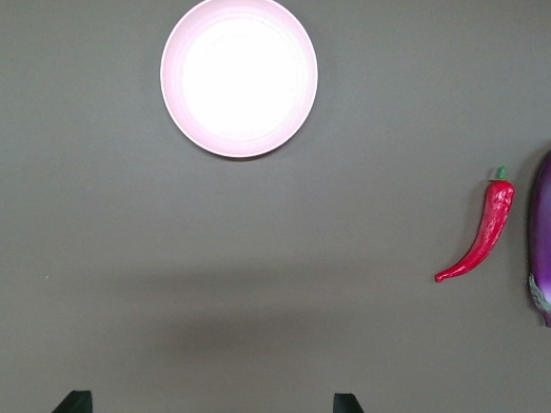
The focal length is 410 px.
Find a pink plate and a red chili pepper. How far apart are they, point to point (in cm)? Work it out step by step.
Pink plate: at (238, 71), depth ≈ 52.5 cm
Red chili pepper: at (500, 192), depth ≈ 53.8 cm
Offset across the image ≈ 38.1 cm
Depth offset = 53.8 − 52.5 = 1.3 cm
Straight-line distance = √(offset across the image² + depth offset²) = √(38.1² + 1.3²) = 38.1 cm
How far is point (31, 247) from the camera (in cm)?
56.8
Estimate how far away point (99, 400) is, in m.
0.607
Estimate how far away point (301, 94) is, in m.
0.523
